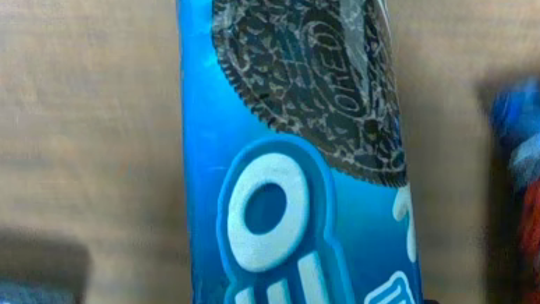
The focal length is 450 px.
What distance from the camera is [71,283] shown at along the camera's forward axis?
0.119m

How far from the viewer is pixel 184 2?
0.083 m

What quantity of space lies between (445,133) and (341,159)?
0.058 metres

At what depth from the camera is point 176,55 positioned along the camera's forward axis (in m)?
0.129

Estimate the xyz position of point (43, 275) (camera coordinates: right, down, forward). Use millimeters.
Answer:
(-57, 31, 120)

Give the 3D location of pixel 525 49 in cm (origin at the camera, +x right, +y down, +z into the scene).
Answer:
(7.1, -2.9, 12.1)

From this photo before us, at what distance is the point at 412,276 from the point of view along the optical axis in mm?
72

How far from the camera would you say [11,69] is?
13.3 cm

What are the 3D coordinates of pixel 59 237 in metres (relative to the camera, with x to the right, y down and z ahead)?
(-0.054, 0.022, 0.121)

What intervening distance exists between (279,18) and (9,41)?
0.308 ft

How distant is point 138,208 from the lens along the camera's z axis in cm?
12.1

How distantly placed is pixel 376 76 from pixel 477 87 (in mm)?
56

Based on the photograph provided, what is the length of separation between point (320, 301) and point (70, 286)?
0.077 metres

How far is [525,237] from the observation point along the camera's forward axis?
0.096 metres

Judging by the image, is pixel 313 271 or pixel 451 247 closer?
pixel 313 271

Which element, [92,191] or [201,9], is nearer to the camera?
[201,9]

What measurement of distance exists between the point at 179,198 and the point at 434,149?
0.225 feet

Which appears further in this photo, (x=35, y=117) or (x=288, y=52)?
(x=35, y=117)

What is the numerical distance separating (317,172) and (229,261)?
20 mm

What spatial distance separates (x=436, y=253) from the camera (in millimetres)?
112

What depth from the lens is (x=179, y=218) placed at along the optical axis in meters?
0.120
